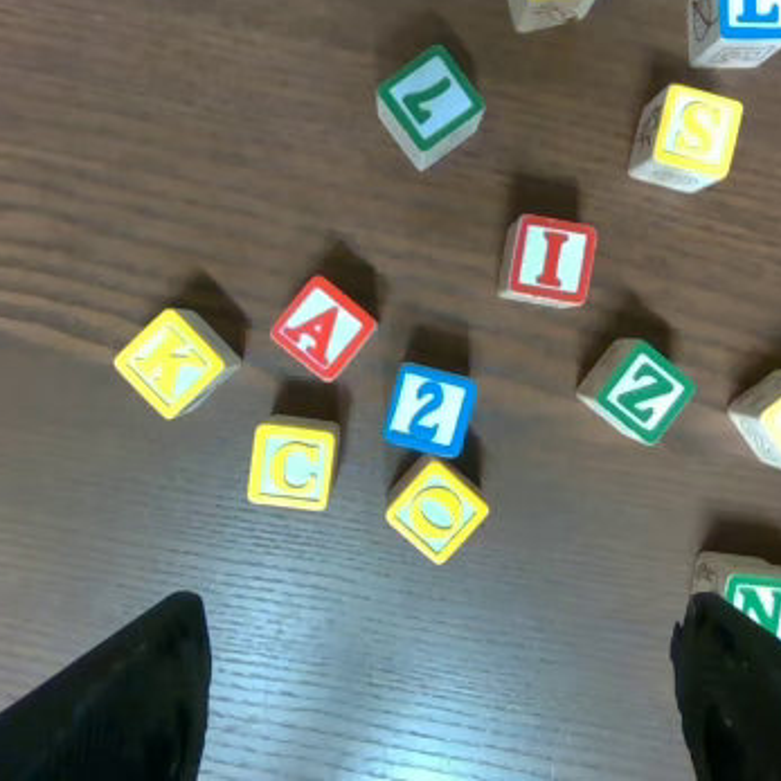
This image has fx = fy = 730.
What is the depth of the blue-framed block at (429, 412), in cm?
27.3
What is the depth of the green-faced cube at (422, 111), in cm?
27.0
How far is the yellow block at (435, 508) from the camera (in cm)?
27.5
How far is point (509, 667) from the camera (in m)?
0.312
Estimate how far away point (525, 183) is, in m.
0.302
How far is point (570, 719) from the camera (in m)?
0.315
